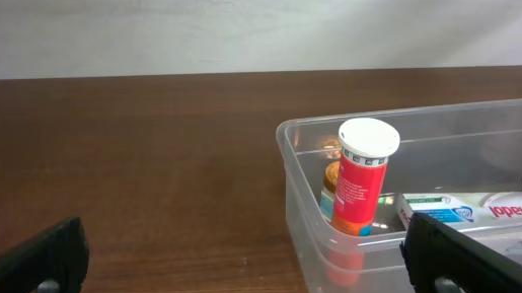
left or right to line up w/ the container near 469,146? -> right
How far forward of the tool tip is the container near 469,146, along the tool axis (centimetres)? -> 20.7
